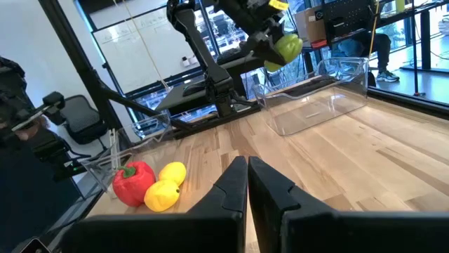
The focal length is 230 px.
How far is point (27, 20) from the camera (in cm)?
298.0
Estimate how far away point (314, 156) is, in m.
0.42
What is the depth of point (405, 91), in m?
2.43
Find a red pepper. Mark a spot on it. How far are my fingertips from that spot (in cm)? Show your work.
Where the fingertips would meet: pixel (250, 166), depth ≈ 10.9 cm
Red pepper: pixel (135, 178), depth ≈ 43.6 cm
Ahead = object depth - fingertip depth = 43.6 - 10.9 = 32.7 cm
Right of the fingertips ≈ -18.9 cm
Down from the fingertips ≈ 7.9 cm
Total distance = sqrt(ahead^2 + right^2 + down^2) = sqrt(32.7^2 + (-18.9)^2 + 7.9^2) = 38.6 cm
